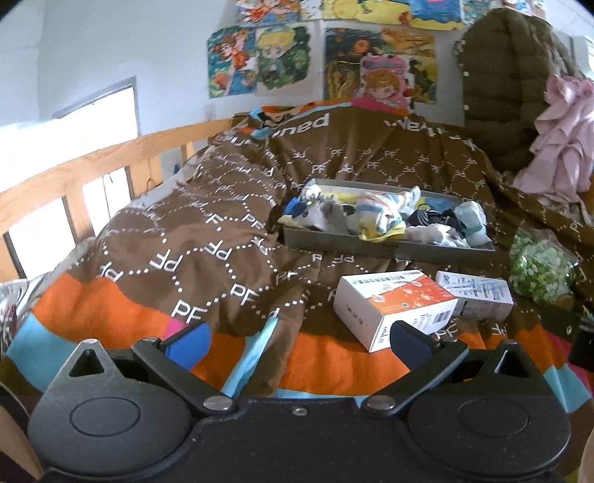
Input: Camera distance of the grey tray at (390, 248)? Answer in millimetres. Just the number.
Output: 410
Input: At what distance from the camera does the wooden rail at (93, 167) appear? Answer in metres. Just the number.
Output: 0.386
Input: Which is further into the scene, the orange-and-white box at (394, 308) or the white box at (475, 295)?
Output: white box
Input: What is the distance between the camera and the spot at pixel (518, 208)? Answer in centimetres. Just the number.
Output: 50.2
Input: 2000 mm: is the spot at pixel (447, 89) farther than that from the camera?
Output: no
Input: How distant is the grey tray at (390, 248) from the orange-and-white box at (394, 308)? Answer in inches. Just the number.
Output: 7.0
